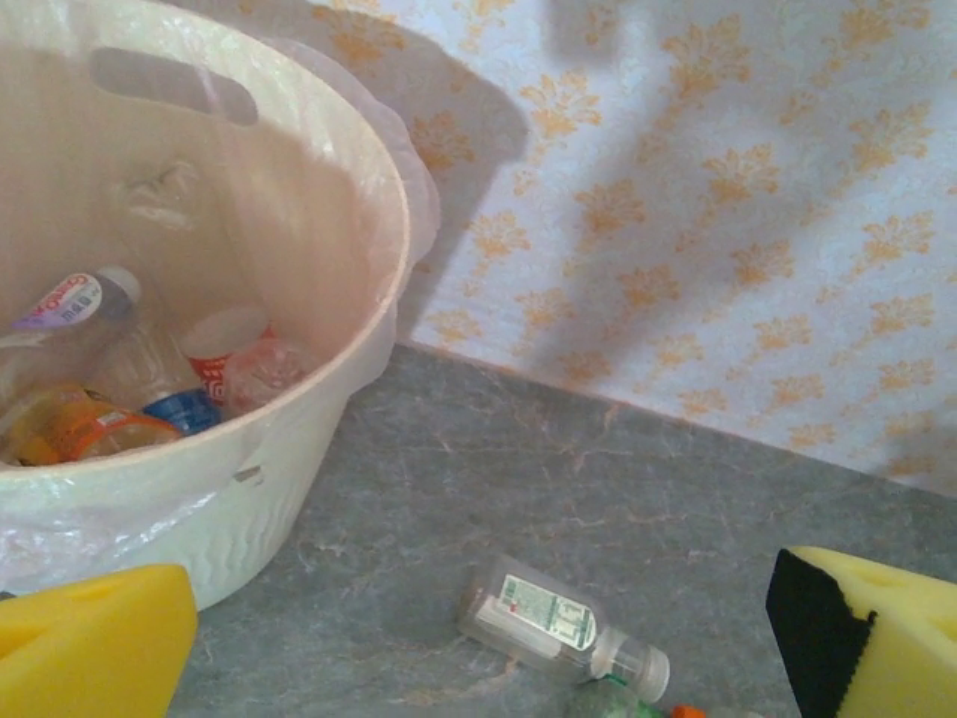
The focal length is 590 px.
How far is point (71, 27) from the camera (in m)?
0.295
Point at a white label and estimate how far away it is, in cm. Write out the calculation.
Location: (549, 612)
Endpoints: (503, 588), (594, 634)
Size in pixels = sqrt((594 - 503)^2 + (634 - 588)^2) = 102 px
Real size ≈ 7.6 cm
Depth = focal length * real size / size in pixels = 590 * 7.6 / 102 = 44.0 cm
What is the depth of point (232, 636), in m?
0.412
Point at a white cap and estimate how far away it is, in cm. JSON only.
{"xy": [117, 275], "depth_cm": 39.3}
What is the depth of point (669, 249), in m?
0.487
